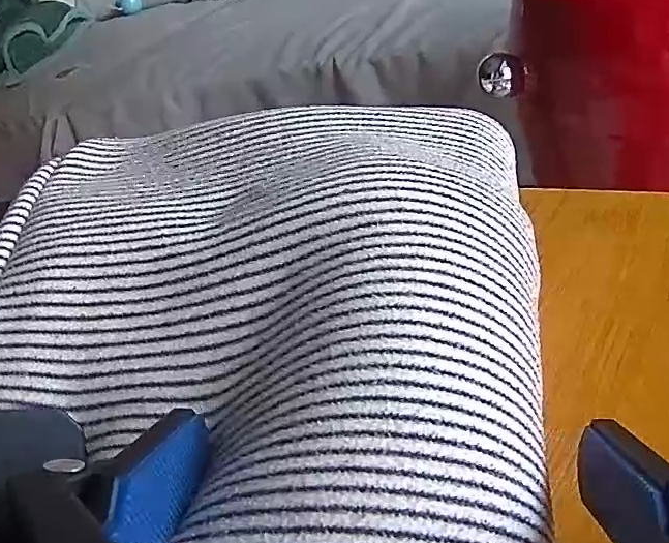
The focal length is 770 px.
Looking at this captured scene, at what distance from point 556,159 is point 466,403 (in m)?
0.418

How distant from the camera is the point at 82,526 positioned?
0.077 metres

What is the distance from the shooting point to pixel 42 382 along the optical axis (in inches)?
6.89

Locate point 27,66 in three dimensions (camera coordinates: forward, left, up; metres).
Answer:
(1.543, 0.674, 0.439)

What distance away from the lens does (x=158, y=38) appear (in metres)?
1.353

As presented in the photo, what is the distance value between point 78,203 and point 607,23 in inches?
13.36

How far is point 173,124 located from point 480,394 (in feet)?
3.525

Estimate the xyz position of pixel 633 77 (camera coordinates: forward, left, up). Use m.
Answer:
(0.426, -0.178, 0.116)

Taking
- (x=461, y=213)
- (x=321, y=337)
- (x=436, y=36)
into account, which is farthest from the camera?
(x=436, y=36)

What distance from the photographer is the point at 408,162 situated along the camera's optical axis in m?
0.167

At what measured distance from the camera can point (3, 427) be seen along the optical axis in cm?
15.8

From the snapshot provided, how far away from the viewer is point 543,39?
46.9 cm

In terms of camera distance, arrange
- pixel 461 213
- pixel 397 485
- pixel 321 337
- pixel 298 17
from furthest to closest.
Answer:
pixel 298 17 → pixel 461 213 → pixel 321 337 → pixel 397 485

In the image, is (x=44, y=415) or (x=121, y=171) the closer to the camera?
(x=44, y=415)

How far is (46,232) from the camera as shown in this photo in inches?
8.39

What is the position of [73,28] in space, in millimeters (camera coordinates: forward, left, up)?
(1719, 635, 578)

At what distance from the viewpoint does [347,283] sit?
0.139m

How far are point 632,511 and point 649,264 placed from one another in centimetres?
15.4

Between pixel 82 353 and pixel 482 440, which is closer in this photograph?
pixel 482 440

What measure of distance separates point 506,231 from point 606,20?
0.328 m

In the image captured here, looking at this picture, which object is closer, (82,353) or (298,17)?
(82,353)

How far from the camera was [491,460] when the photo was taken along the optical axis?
10.9 cm

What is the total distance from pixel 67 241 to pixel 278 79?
81.6cm
